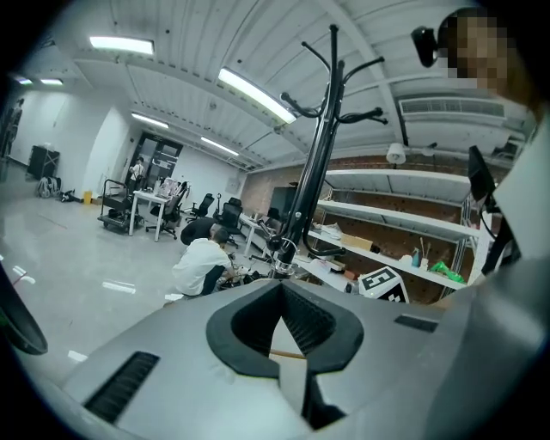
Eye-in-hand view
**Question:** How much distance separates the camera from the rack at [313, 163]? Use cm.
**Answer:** approximately 26.6 centimetres

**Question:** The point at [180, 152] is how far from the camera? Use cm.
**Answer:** approximately 404.1 centimetres

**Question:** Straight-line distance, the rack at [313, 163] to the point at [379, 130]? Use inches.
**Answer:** approximately 92.4 inches

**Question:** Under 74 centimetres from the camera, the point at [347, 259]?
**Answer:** no

